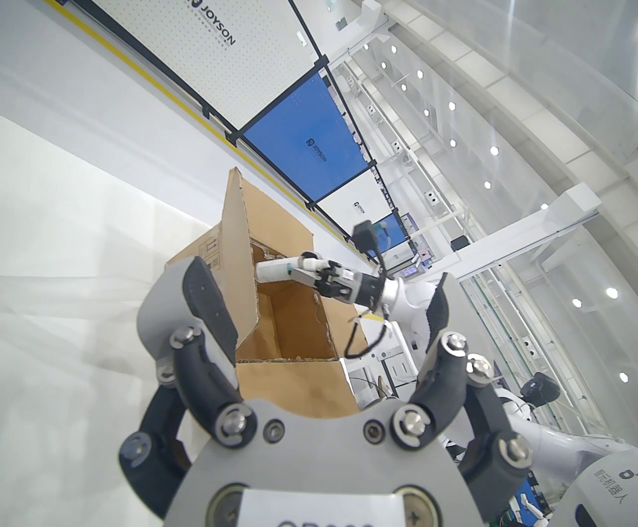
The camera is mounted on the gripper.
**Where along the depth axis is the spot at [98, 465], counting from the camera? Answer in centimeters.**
The camera is 25.4 cm from the spot at [98, 465].

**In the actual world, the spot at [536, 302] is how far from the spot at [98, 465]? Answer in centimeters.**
Somewhere around 768.5 cm.

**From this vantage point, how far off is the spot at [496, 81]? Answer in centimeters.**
That's 477.7 cm.

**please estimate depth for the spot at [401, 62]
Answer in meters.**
The depth is 6.157 m.

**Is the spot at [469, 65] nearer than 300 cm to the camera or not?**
No.

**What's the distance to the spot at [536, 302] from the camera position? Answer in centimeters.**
Close to 558.4 cm.

